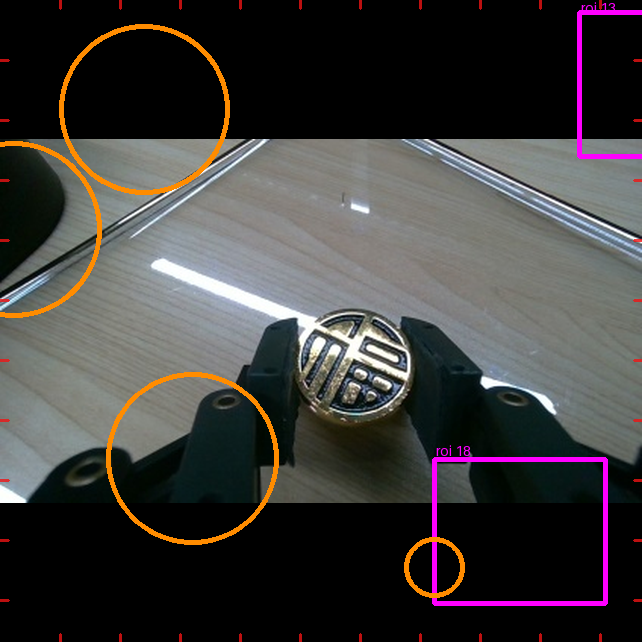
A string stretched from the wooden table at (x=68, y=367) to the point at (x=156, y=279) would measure 4.5 centimetres.
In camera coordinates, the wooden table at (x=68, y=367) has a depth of 11.9 centimetres.
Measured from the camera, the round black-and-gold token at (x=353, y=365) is 8.6 centimetres away.
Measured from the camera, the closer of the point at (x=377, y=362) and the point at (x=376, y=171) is the point at (x=377, y=362).
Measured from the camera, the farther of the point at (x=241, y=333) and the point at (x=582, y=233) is the point at (x=582, y=233).
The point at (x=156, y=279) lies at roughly 13.7 centimetres from the camera.
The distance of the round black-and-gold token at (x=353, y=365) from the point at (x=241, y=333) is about 5.5 centimetres.
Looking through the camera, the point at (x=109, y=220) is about 15.2 centimetres away.
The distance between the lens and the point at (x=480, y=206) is 15.6 centimetres.
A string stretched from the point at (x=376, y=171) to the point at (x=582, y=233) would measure 9.9 centimetres.
